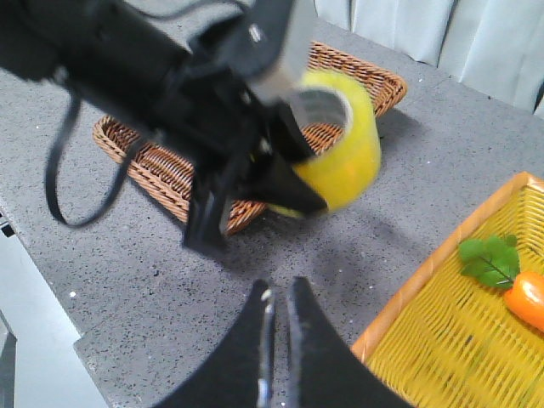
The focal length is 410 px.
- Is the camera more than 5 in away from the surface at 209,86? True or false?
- True.
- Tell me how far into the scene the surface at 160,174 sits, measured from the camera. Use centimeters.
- 51 cm.
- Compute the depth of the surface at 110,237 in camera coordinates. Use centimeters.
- 46 cm.
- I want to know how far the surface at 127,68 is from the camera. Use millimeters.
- 202 mm.
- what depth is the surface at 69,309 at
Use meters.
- 0.41 m.
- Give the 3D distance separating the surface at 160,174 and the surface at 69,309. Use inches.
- 7 in.
